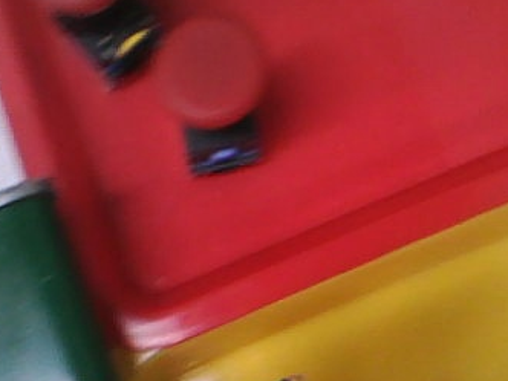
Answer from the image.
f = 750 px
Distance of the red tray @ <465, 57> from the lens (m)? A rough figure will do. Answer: 0.33
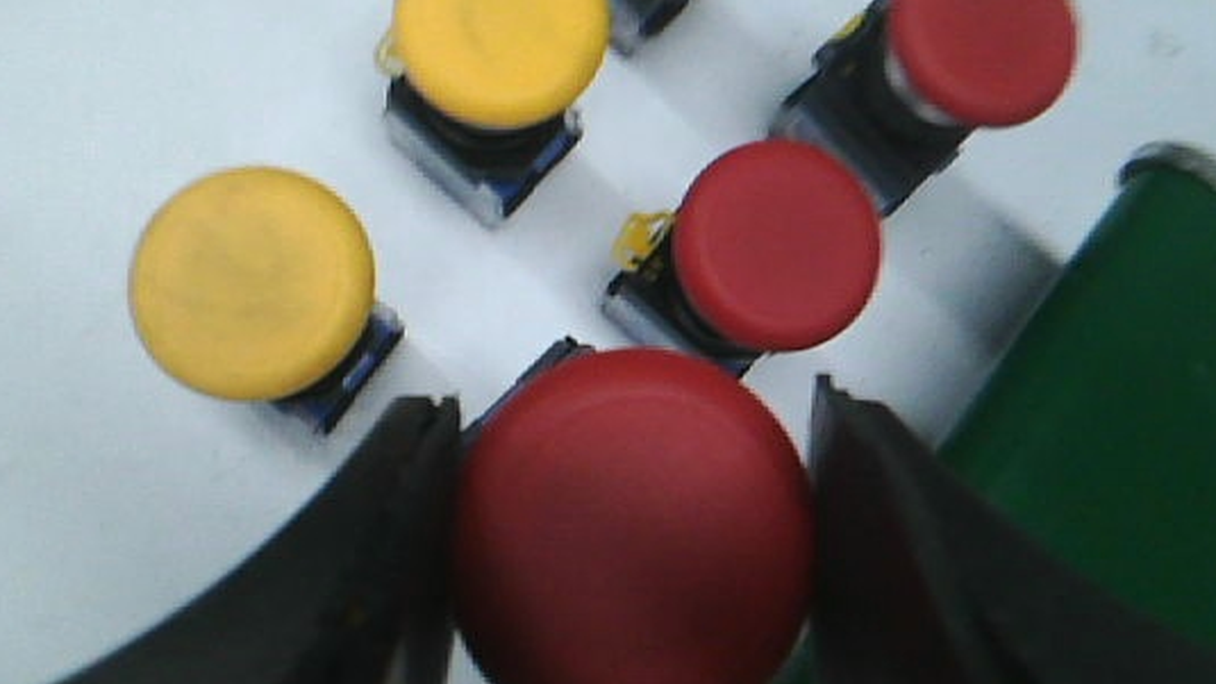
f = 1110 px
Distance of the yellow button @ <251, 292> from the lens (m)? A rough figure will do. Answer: 0.18
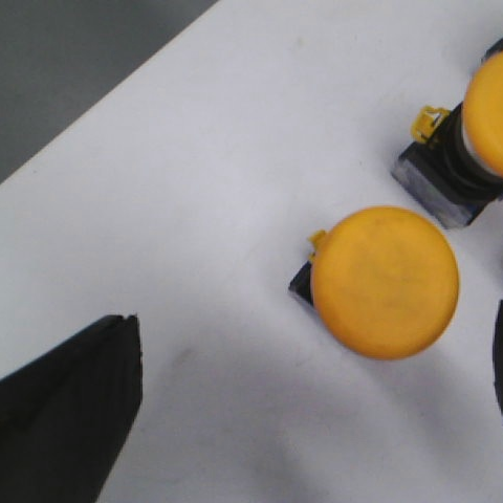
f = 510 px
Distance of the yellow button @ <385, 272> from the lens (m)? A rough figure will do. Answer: 0.13
